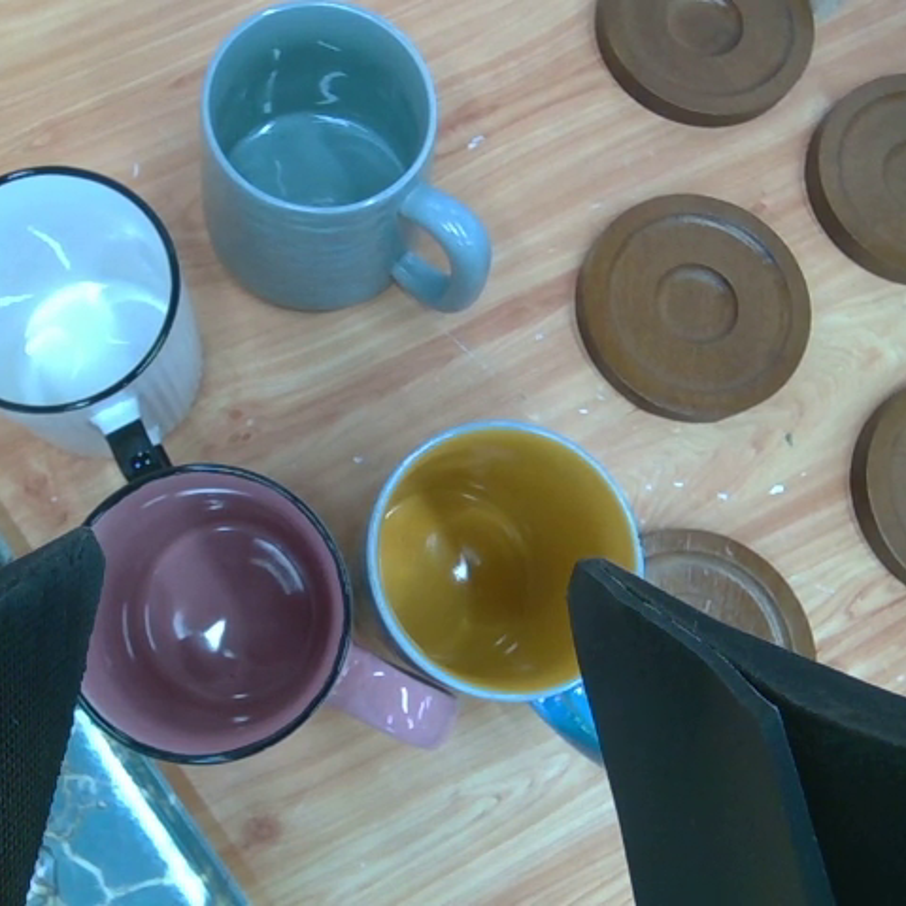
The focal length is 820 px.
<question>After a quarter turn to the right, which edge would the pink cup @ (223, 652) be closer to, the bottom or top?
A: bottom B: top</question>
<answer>B</answer>
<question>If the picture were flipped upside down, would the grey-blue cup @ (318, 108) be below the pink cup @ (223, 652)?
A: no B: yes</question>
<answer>B</answer>
